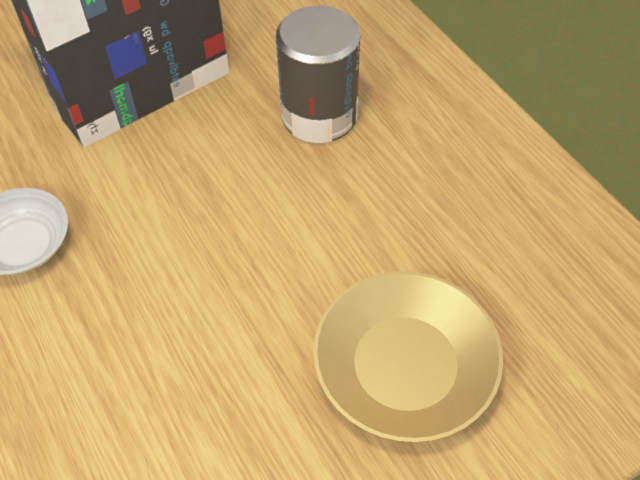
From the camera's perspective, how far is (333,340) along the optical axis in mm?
629

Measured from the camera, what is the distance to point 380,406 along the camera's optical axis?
607mm

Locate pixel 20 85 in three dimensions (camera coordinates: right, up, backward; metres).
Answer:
(-0.306, 0.158, -0.816)

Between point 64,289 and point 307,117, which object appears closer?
point 64,289

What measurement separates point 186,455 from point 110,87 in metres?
0.345

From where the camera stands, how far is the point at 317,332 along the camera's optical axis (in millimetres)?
623

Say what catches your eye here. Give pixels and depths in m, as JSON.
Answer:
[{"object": "bowl", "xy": [29, 229], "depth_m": 0.707}]

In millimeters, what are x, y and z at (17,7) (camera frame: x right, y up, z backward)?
(-254, 195, -672)

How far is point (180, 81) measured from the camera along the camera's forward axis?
0.786 m

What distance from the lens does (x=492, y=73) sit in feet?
6.972

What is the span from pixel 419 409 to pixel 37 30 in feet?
1.413

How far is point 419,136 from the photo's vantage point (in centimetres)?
77.0

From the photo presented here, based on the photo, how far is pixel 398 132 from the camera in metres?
0.773

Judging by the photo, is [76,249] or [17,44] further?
[17,44]

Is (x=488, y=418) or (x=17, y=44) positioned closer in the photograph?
(x=488, y=418)

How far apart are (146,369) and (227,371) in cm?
6.4

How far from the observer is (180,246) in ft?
2.297

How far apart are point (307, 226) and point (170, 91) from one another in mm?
206
